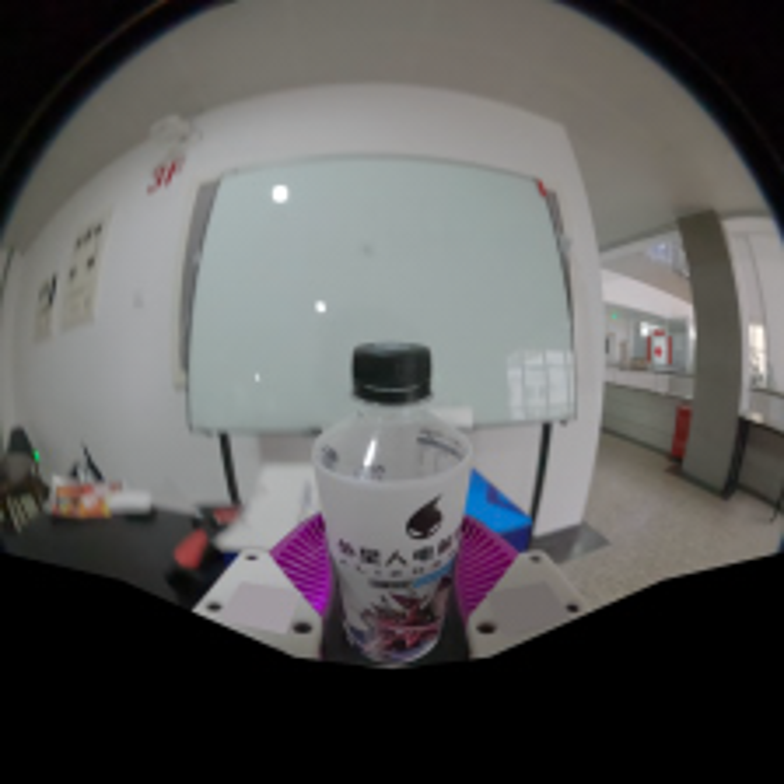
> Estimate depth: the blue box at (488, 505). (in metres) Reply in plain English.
From the viewpoint of this photo, the blue box at (488, 505) is 0.404 m away.
